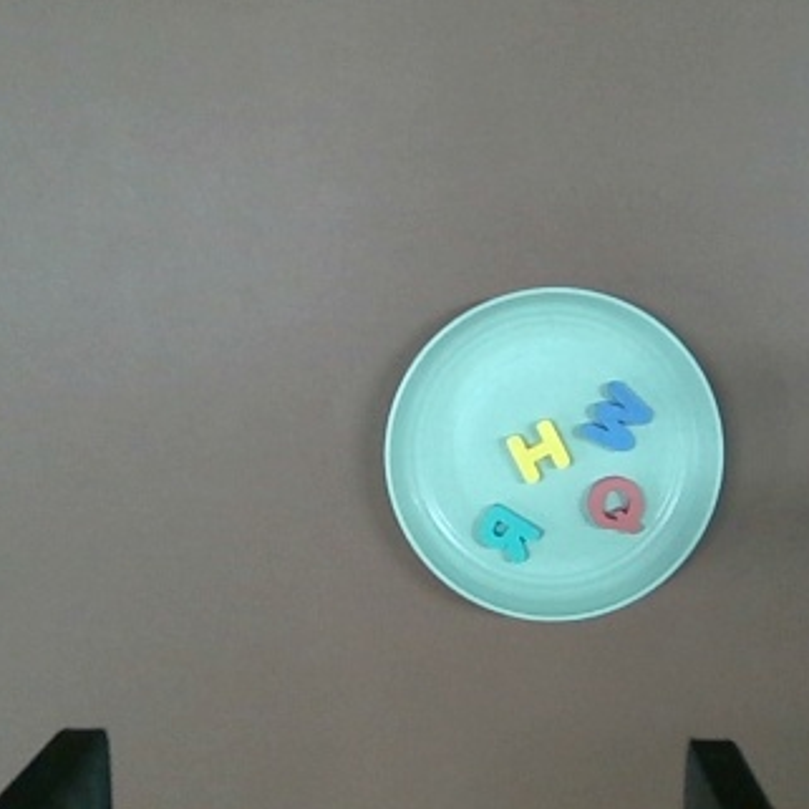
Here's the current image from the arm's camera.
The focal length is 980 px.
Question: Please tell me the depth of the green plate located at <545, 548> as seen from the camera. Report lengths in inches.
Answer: roughly 23.8 in

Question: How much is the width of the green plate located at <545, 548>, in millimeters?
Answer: roughly 197 mm

